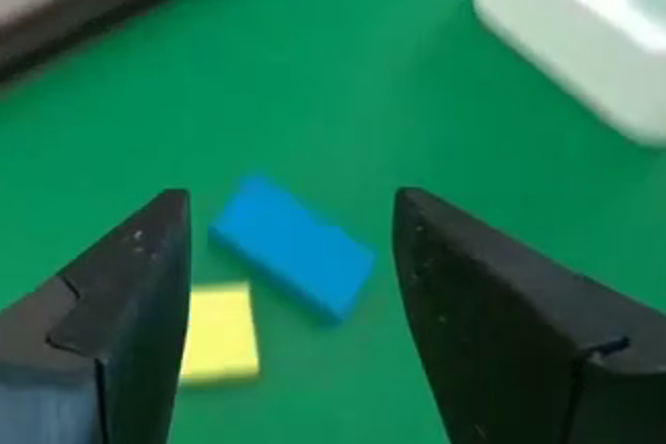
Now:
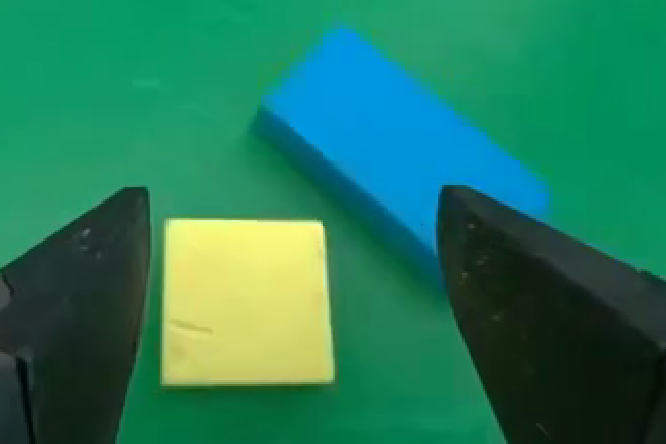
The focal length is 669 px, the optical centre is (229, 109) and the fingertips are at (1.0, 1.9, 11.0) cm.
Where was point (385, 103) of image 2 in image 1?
[282, 219]
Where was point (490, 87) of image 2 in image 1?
[351, 199]
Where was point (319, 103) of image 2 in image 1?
[243, 223]
